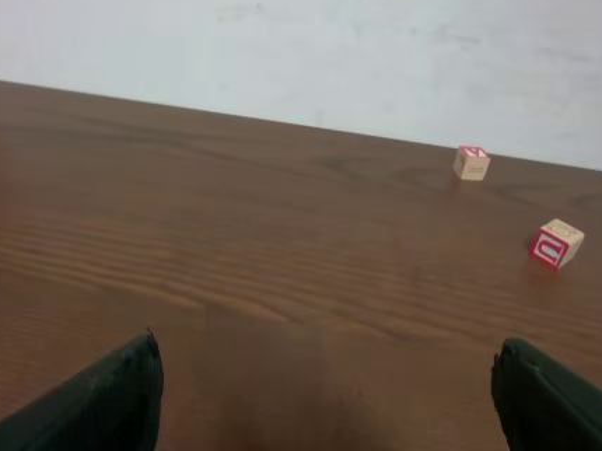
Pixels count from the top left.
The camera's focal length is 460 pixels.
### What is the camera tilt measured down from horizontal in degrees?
35°

